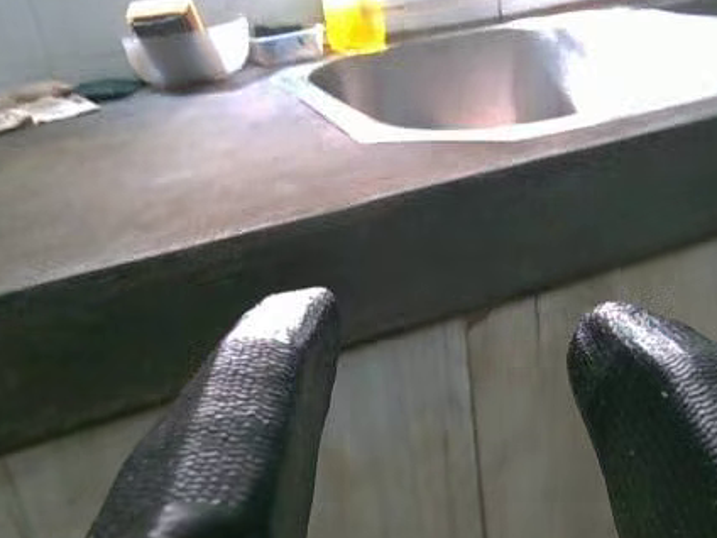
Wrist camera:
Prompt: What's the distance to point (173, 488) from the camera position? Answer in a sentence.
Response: Point (173, 488) has a depth from the camera of 6.0 centimeters.

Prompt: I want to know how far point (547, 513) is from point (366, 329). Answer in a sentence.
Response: The straight-line distance between point (547, 513) and point (366, 329) is 23.8 centimeters.

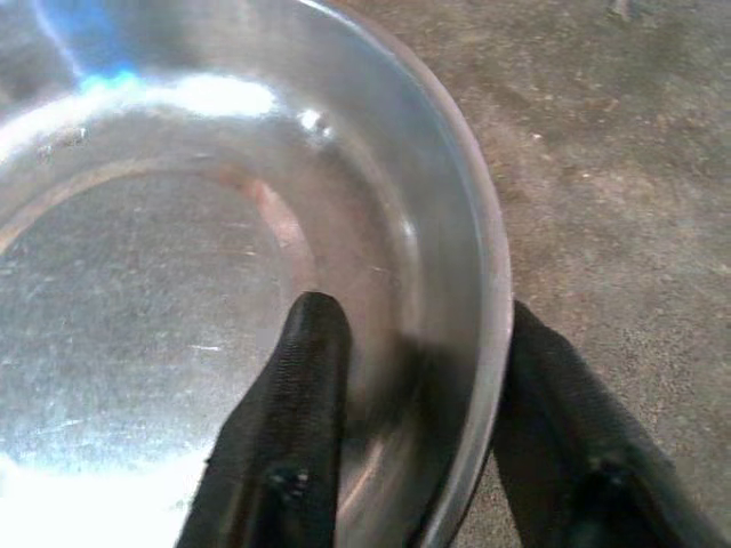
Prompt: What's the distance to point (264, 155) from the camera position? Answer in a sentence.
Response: Point (264, 155) has a depth from the camera of 13.3 centimeters.

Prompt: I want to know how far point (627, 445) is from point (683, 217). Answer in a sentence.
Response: The straight-line distance between point (627, 445) and point (683, 217) is 8.5 centimeters.

